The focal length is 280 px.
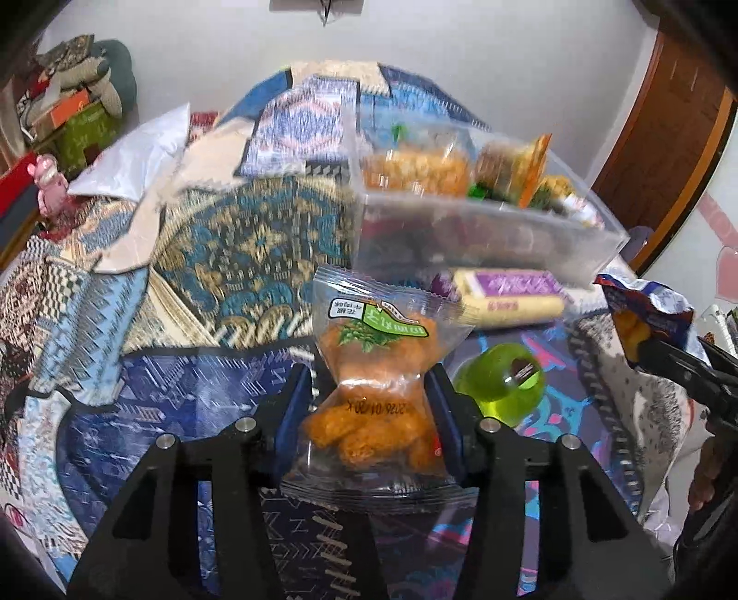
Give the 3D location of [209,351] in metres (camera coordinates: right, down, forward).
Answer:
(-0.095, 0.031, 0.147)

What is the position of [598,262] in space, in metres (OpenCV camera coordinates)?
(0.221, -0.035, 0.207)

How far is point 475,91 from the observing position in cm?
113.7

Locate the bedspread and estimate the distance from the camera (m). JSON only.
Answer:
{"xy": [162, 393], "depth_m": 0.127}

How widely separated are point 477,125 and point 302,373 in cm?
64.3

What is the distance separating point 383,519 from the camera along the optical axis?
0.101 m

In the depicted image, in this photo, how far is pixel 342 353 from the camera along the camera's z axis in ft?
0.374

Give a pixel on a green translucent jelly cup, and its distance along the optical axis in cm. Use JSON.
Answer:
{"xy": [503, 383], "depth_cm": 11.8}

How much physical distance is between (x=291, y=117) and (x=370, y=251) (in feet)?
1.244

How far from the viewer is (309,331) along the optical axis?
160 millimetres

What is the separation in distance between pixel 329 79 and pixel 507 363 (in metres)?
0.553

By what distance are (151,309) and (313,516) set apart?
0.174m

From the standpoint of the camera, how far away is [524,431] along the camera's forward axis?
135 millimetres

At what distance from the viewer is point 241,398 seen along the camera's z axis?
137 millimetres

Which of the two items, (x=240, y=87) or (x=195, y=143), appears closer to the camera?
(x=195, y=143)

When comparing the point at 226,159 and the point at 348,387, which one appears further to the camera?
the point at 226,159

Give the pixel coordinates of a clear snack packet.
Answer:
[374, 369]

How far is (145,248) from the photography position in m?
0.210

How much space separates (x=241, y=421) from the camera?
0.075m

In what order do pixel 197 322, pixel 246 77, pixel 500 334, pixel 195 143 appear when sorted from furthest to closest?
pixel 246 77 → pixel 195 143 → pixel 500 334 → pixel 197 322
